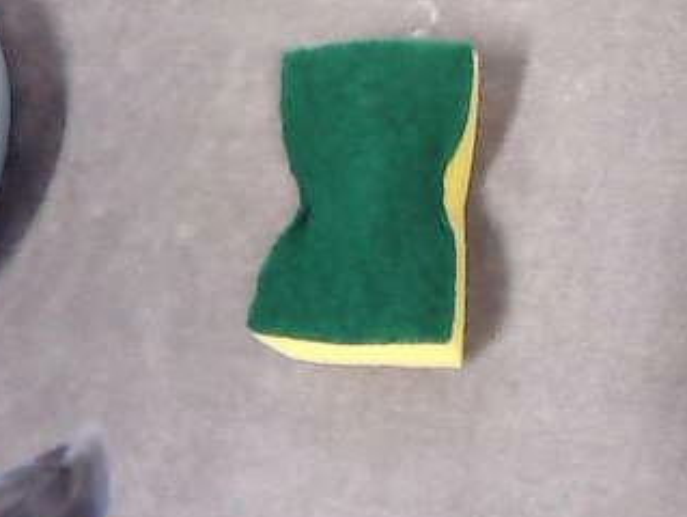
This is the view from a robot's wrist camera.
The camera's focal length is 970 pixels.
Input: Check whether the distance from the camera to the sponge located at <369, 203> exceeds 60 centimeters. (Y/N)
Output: N
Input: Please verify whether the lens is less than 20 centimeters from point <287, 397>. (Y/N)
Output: N
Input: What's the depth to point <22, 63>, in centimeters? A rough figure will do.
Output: 41 centimeters or so.
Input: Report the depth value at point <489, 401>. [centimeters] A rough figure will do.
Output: Point <489, 401> sits about 30 centimeters away.
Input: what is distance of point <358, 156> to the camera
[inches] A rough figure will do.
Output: 12 inches from the camera.
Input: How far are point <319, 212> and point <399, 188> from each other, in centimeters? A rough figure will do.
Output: I'd say 3 centimeters.
